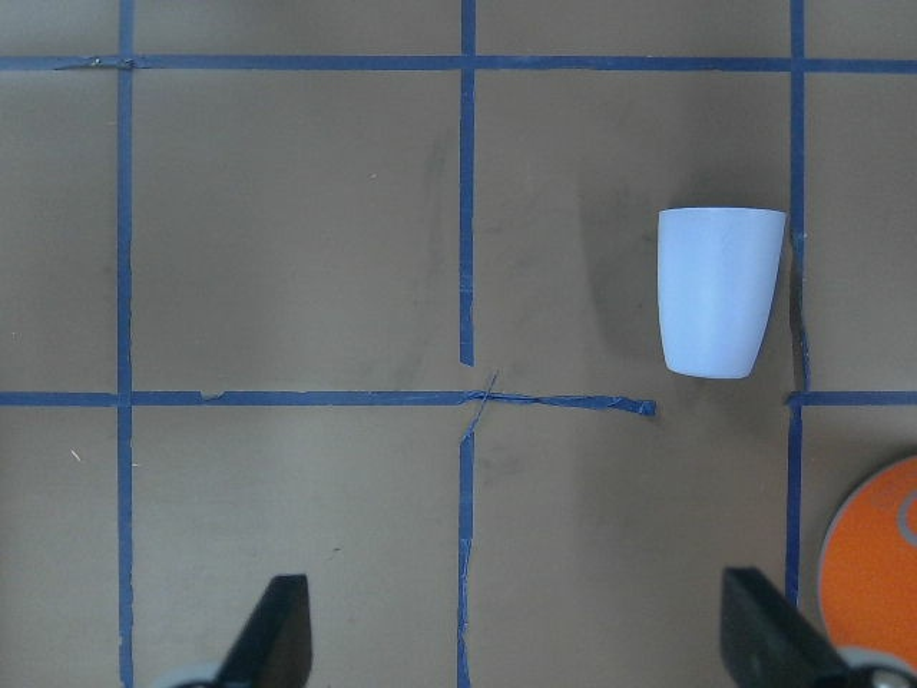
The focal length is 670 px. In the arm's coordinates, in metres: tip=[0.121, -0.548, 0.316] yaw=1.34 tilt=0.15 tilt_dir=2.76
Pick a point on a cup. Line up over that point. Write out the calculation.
Cup: at (718, 251)
Spot straight below the gripper: (473, 444)
Offset right in the image ~ 0.151 m
Offset up in the image ~ 0.123 m
Image right, in the arm's axes = (cos(yaw), sin(yaw)) = (cos(1.34), sin(1.34)) = (0.229, 0.973)
Image up, in the arm's axes = (-sin(yaw), cos(yaw)) = (-0.973, 0.229)
Move = offset right * image right + offset up * image up = 0.151 * (0.229, 0.973) + 0.123 * (-0.973, 0.229) = (-0.085, 0.175) m
Goal = tip + move = (0.121, -0.548) + (-0.085, 0.175) = (0.036, -0.373) m
Length of the move = sqrt((-0.085)**2 + 0.175**2) = 0.195 m
Lined up before the move (within 0.02 m)? 0.195 >= 0.02, so no
